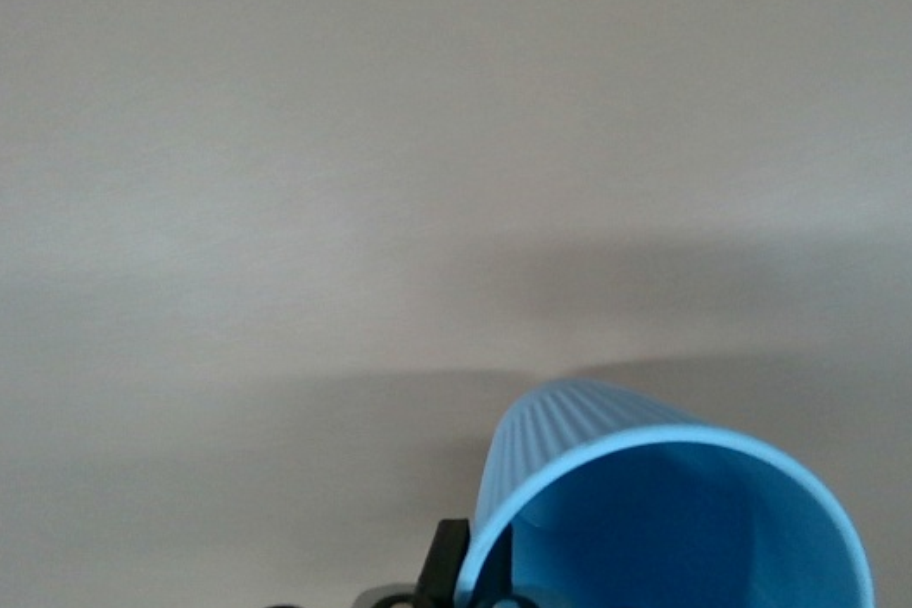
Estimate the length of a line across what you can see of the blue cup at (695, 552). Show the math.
True size ≈ 7.5 cm
Opposite edges: (468, 552), (862, 552)
Size in pixels = 862 - 468 = 394 px
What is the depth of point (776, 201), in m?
0.248
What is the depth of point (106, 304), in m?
0.241
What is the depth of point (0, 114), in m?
0.233
